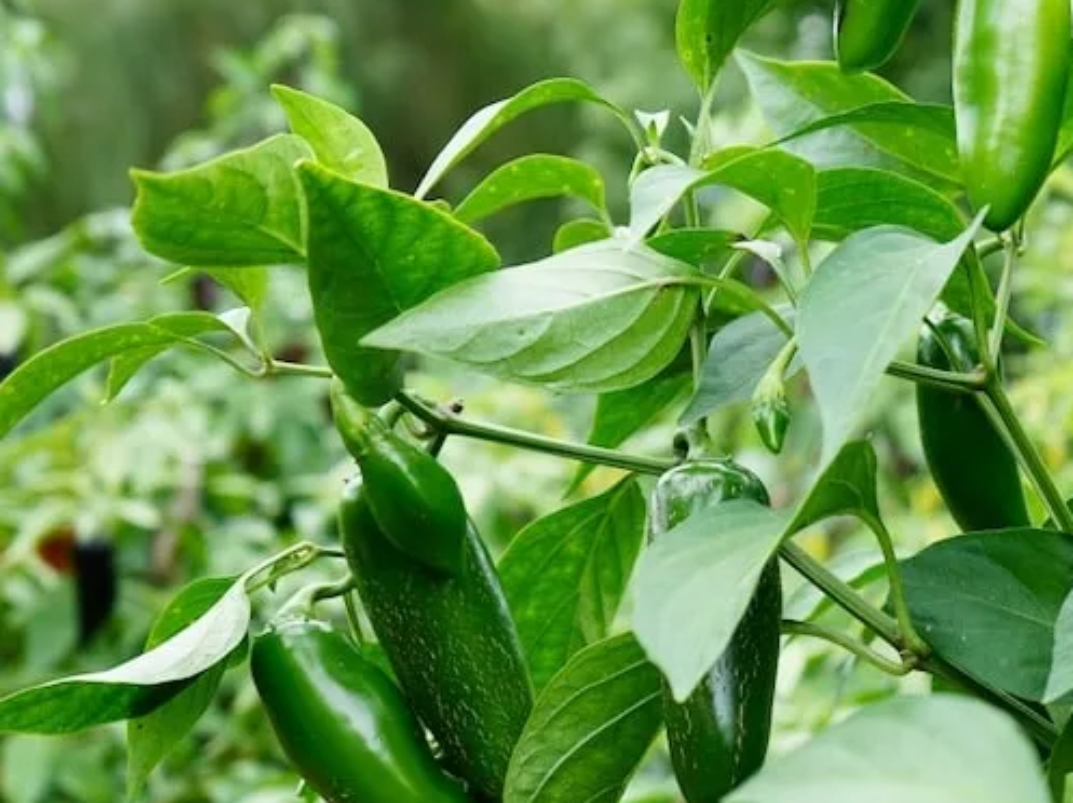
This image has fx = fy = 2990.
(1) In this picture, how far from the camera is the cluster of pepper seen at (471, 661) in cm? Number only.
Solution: 67.3
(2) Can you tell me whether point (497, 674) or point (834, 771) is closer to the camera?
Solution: point (834, 771)
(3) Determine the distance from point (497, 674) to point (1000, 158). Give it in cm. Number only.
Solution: 16.4
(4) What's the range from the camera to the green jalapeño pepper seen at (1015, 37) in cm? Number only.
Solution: 64.6
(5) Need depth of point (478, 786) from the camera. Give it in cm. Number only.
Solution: 68.9
